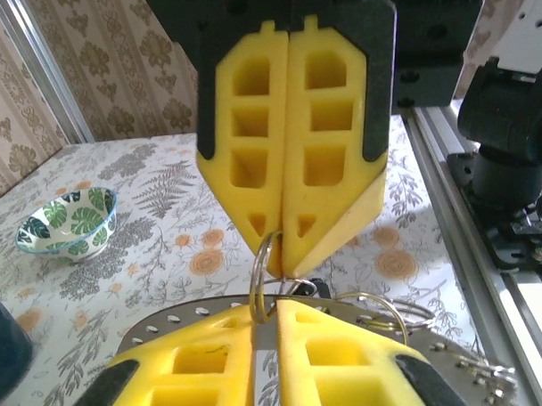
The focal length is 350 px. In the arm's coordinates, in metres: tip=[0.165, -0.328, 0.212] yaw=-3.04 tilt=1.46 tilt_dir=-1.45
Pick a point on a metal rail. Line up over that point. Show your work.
Metal rail: pixel (454, 207)
Where the gripper would land: (266, 319)
Error right in the image ≈ 0.184 m
Error up in the image ≈ 0.265 m
Image right, in the arm's axes = (cos(yaw), sin(yaw)) = (cos(-3.04), sin(-3.04)) = (-0.995, -0.101)
Image up, in the arm's axes = (-sin(yaw), cos(yaw)) = (0.101, -0.995)
Move = error right × image right + error up × image up = 0.184 × (-0.995, -0.101) + 0.265 × (0.101, -0.995) = (-0.156, -0.282) m
Target = tip + move = (0.165, -0.328) + (-0.156, -0.282) = (0.009, -0.610) m
Distance to move = √((-0.156)² + (-0.282)²) = 0.322 m
Lined up to begin with (within 0.02 m)? 0.322 ≥ 0.02, so no
